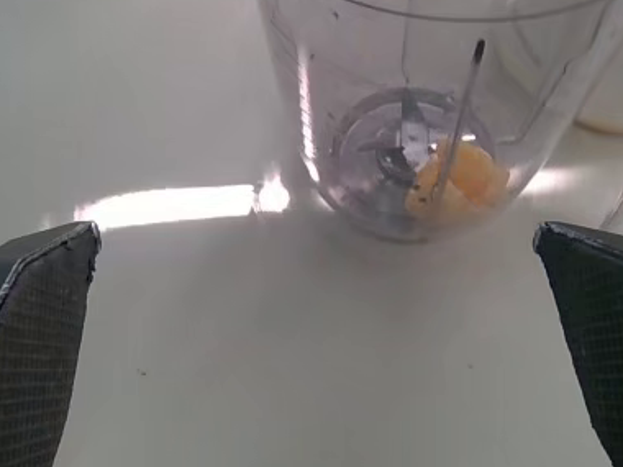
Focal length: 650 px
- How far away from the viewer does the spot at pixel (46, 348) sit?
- 7.4 cm
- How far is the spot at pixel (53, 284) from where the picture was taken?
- 7.6 cm
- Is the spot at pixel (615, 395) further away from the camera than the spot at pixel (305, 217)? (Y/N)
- N
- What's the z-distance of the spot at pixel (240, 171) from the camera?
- 33.0 cm
